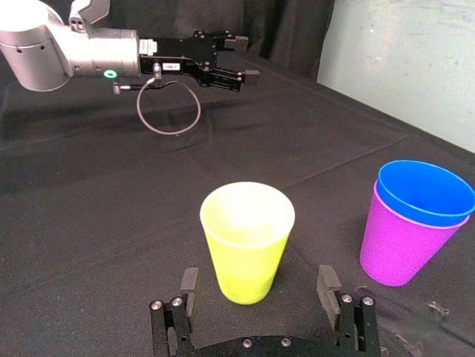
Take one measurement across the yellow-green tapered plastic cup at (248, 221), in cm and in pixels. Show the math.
Actual size ≈ 8.7 cm
Edge pixels: (238, 182), (268, 291)
Apparent size = √((268 − 238)² + (291 − 182)²) = 113 px
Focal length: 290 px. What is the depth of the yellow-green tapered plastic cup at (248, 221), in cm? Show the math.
Depth = focal length × actual size / apparent size = 290 × 8.7 / 113 = 22.3 cm
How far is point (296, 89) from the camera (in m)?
0.61
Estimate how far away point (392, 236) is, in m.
0.21
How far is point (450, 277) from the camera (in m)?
0.25
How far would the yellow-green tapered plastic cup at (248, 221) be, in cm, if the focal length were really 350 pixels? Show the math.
Depth = focal length × actual size / apparent size = 350 × 8.7 / 113 = 26.9 cm
